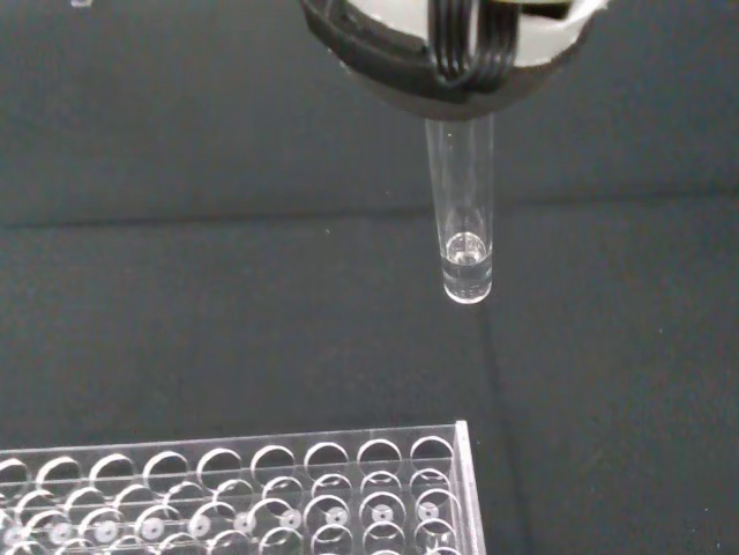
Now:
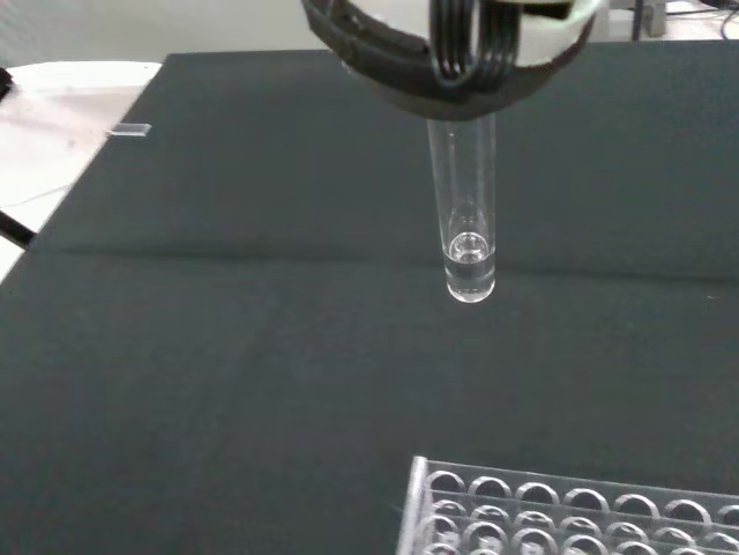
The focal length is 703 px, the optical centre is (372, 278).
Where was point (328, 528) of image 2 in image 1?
out of view
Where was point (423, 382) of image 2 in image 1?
[1, 364]
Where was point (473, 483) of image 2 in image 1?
[38, 470]
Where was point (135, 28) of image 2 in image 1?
out of view
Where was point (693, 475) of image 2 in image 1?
[278, 420]
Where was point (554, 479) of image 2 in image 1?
[131, 449]
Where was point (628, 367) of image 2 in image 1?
[231, 316]
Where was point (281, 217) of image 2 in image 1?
out of view
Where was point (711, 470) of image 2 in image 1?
[297, 410]
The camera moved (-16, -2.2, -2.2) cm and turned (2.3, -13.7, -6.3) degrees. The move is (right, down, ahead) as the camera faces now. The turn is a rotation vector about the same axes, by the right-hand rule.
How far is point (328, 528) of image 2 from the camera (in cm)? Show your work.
In image 1: out of view, so can't triangulate
Depth ~ 43.8 cm
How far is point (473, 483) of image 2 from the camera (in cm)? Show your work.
In image 1: (38, 470)
Lens distortion: small
Corrected for the turn = (38, 470) rotated by (-2.3, 13.7, 6.3) degrees = (205, 457)
Parallax in x = 205 - 473 = -268 px
Pixels from centre = 205 - 372 = -167 px
Depth = (focal length * move right - pixels from centre * move ahead) / parallax = (703 * (-16) - (-167) * (-2.2)) / (-268) = (-11248 - 367.4) / (-268) = -11615.4 / (-268) = 43.3 cm
